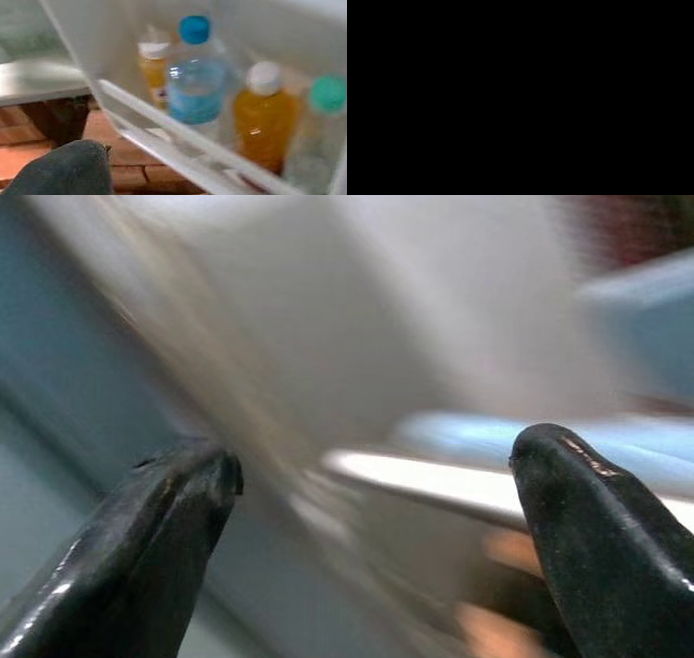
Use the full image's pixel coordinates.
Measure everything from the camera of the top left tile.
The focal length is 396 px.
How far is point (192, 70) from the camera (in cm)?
40.5
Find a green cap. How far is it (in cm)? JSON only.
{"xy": [329, 92], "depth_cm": 32.4}
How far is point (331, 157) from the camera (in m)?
0.379
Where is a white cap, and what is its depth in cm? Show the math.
Location: (264, 78)
Edges: (264, 61), (264, 96)
Span in the image = 96 - 61 = 35 px
Physical span ≈ 3.2 cm
Distance from the camera = focal length × physical span / span in the image = 396 × 3.2 / 35 = 36.2 cm
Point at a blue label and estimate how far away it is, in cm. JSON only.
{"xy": [194, 106], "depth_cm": 42.4}
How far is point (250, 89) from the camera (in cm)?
37.8
